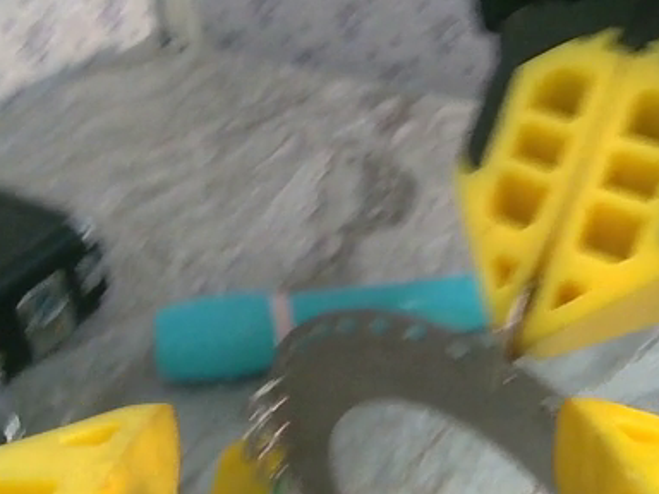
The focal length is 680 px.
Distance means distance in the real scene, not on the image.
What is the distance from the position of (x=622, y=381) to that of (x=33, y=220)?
34.0cm

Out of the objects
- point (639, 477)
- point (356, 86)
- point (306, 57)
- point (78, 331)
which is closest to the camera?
point (639, 477)

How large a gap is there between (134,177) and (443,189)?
0.248m

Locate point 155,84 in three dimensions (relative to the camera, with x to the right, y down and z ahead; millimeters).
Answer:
(-181, -169, 693)

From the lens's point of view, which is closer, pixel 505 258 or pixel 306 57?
pixel 505 258

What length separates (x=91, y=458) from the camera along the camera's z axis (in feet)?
0.253

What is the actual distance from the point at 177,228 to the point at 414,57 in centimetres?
38.8

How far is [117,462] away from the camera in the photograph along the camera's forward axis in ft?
0.254

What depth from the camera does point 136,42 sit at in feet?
2.718

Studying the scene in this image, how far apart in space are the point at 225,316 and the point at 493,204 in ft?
0.773

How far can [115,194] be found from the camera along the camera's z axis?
0.526 meters

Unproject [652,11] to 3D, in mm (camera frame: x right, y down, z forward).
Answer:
(65, -47, 129)

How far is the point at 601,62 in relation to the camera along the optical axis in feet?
0.431

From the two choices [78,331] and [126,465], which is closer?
[126,465]

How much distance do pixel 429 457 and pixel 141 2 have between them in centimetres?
69.3

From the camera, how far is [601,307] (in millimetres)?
128

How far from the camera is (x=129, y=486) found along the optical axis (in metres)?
0.081

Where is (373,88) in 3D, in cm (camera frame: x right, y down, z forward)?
(4.5, -16.3, 67.8)

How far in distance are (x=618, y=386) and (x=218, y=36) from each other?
677mm

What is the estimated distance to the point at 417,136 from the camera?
0.595 metres

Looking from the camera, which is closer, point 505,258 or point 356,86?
point 505,258

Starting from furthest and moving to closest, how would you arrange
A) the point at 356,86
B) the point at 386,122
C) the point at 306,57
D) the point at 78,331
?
the point at 306,57
the point at 356,86
the point at 386,122
the point at 78,331

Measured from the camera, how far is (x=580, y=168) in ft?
0.431
